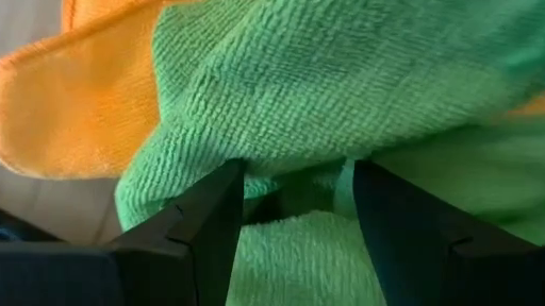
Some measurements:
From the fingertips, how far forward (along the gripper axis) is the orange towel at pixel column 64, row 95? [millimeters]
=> about 46 millimeters
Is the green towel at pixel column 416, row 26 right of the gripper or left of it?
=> right
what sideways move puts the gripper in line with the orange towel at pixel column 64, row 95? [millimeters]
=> 100 millimeters to the left
